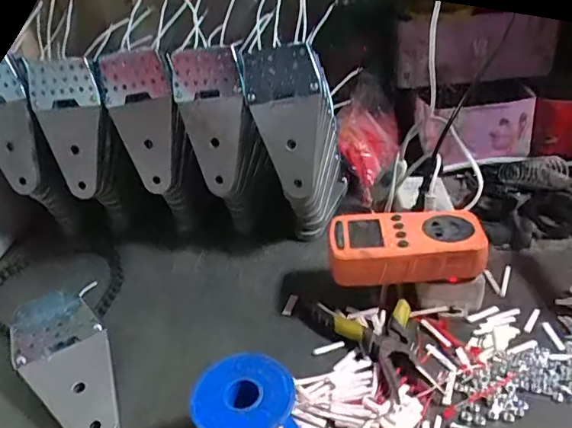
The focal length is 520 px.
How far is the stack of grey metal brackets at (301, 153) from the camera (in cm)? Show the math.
Opposite edges: (267, 48), (321, 235)
Physical span: about 19.8 cm
Span in pixels = sqrt((321 - 267)^2 + (235 - 48)^2) = 195 px
Depth = focal length * physical span / span in pixels = 520 * 19.8 / 195 = 52.8 cm
